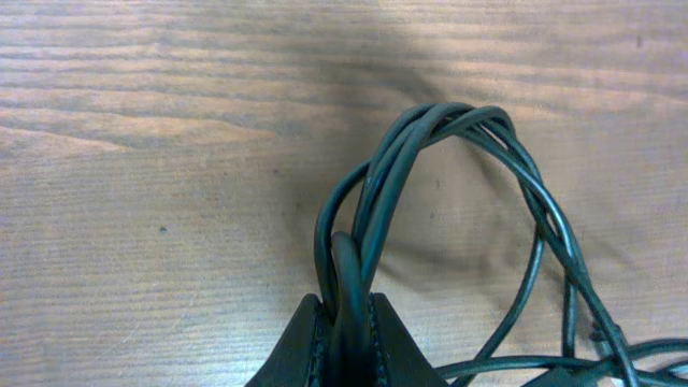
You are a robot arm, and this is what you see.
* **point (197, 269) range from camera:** 193mm.
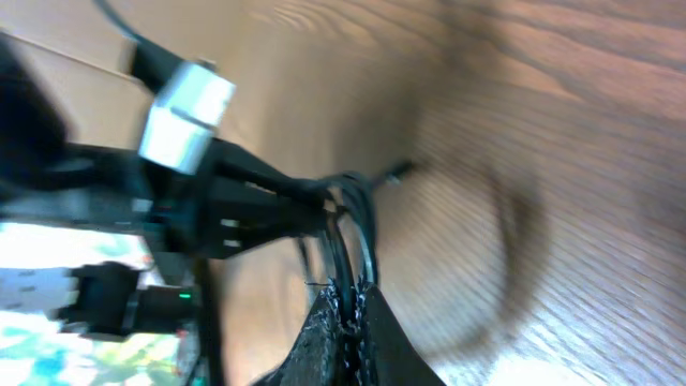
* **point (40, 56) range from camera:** 725mm.
